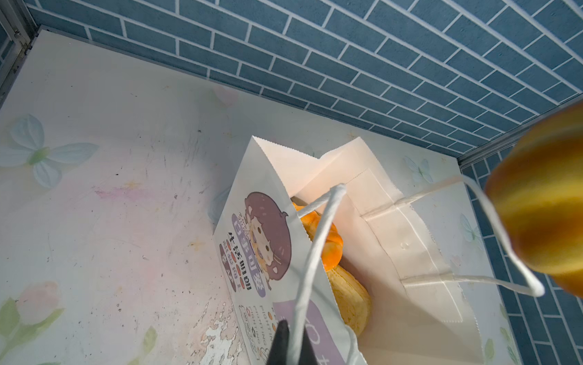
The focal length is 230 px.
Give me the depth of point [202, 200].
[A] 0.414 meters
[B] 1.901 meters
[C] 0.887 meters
A
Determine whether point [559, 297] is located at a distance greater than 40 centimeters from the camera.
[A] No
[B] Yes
B
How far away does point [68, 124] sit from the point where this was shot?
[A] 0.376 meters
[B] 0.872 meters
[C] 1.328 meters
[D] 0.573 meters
A
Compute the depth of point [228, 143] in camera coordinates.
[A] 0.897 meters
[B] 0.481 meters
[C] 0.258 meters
B
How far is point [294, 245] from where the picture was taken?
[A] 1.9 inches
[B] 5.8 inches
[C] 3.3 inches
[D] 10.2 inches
B
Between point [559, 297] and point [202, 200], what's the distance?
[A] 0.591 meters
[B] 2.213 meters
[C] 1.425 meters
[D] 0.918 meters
D
